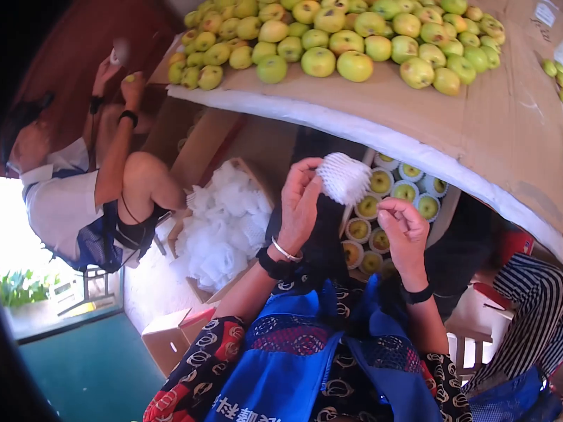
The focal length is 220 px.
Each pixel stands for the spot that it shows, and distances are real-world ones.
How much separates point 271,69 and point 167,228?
0.975m

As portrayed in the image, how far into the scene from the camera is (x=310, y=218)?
0.303m

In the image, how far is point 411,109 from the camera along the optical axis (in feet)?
1.039

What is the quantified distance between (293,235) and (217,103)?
0.377 metres

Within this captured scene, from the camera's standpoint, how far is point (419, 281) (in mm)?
254

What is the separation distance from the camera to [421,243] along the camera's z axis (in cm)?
24.8

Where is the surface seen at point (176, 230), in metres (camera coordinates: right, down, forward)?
(-0.375, 0.063, 0.699)

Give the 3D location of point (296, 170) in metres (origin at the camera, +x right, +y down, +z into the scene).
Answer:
(0.021, -0.058, 0.308)

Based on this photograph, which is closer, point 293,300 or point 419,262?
point 419,262

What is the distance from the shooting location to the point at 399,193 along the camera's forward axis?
0.560 metres

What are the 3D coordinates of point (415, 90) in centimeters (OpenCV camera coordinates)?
(24.6, -24.3, 31.2)

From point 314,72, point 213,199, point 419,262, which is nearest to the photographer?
point 419,262

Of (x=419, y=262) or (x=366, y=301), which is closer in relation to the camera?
(x=419, y=262)

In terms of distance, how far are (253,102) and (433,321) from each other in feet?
1.788

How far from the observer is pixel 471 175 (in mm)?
279

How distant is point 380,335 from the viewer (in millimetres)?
236

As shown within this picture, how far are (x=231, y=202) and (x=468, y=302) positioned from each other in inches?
38.42

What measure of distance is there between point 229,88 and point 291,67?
0.507 feet

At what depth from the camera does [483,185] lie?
26.9cm

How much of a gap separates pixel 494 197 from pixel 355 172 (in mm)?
298

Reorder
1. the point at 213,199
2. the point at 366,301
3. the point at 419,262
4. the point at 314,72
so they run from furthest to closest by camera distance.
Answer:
the point at 213,199 > the point at 314,72 > the point at 366,301 > the point at 419,262

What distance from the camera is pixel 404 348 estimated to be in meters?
0.203

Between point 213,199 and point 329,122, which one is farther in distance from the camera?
point 213,199
